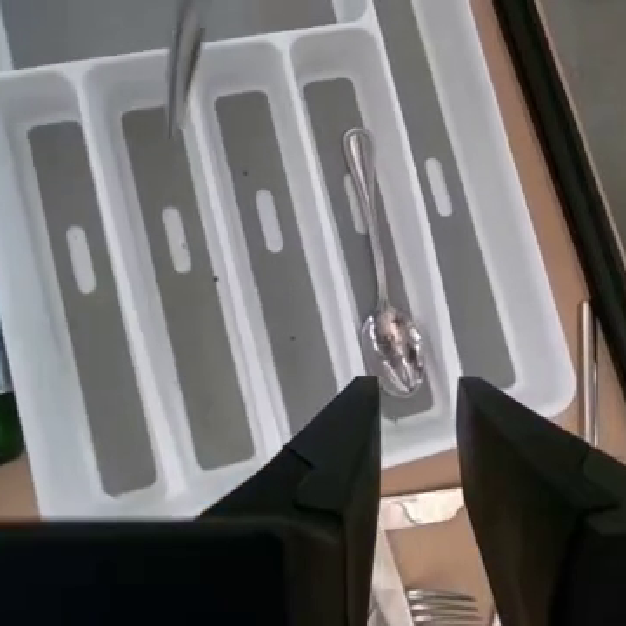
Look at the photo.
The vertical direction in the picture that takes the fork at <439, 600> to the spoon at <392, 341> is up.
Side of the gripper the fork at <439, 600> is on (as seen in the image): right
